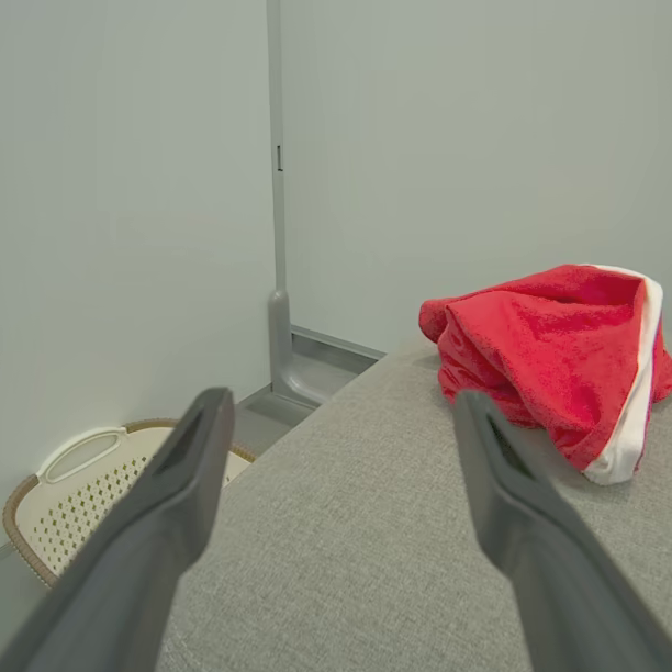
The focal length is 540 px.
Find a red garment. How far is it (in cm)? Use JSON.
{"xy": [549, 338], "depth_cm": 33.5}
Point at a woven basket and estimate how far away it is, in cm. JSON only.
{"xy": [56, 506], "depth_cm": 61.8}
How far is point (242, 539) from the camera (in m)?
0.286
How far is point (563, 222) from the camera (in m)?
0.784
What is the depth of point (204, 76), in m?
0.619
